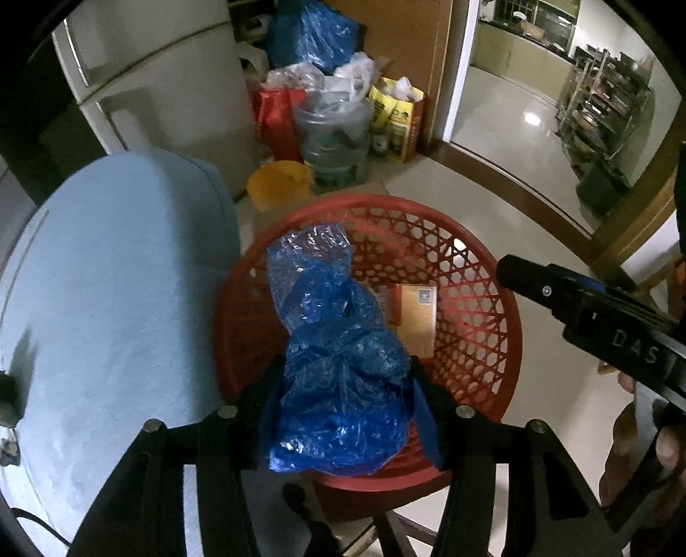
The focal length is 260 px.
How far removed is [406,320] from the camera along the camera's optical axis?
0.244 metres

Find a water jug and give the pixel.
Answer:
(334, 141)

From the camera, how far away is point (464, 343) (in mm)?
241

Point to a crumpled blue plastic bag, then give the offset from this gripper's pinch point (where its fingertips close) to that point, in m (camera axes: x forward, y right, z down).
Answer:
[317, 296], offset (0.011, -0.013, -0.033)

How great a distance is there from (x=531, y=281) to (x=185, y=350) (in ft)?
0.615

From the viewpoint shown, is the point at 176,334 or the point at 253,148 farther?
the point at 253,148

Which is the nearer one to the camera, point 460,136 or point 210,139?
point 210,139

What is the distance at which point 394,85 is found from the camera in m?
0.834

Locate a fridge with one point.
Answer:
(163,86)

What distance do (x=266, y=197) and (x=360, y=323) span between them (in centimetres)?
75.9

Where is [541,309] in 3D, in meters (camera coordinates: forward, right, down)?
(0.736, 0.703, 0.055)

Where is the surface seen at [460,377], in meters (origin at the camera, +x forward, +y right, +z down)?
(0.227, 0.115, 0.081)

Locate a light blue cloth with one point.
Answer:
(106, 278)

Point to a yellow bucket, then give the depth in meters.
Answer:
(279, 184), 0.791 meters

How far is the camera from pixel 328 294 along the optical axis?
141 mm

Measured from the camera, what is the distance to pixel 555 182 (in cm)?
107.6

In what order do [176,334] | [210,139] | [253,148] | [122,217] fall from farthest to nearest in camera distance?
[253,148] > [210,139] > [122,217] > [176,334]

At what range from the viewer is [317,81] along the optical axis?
74.9 cm

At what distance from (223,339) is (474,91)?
2629mm

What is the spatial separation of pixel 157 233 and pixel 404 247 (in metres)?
0.232

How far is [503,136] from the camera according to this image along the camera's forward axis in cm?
125.3

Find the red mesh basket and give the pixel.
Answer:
(432, 212)

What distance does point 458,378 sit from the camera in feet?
0.752
